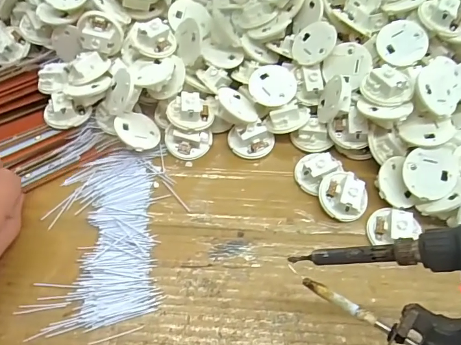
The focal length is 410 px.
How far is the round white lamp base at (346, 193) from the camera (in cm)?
30.5
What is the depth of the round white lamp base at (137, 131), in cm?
33.5
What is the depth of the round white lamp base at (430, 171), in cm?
30.0
